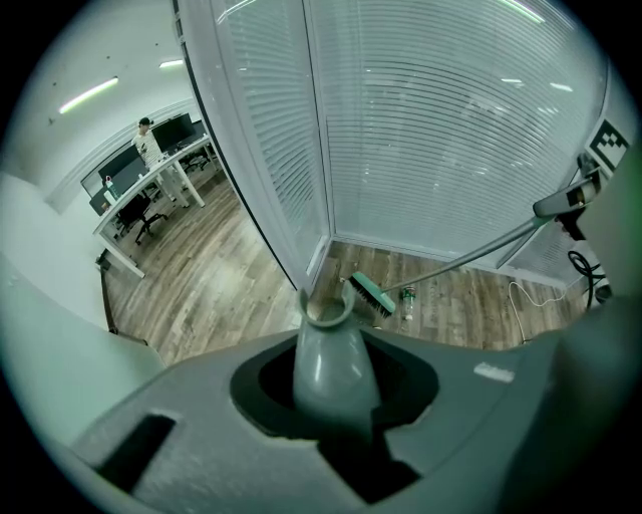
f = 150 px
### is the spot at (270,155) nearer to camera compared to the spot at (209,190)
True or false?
True.

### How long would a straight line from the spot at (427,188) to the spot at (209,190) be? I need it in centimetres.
Roughly 292 cm.

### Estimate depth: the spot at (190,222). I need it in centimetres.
Roughly 154 cm.

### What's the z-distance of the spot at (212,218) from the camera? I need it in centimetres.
Roughly 149 cm.

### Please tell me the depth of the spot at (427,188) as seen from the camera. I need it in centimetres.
Roughly 59 cm.

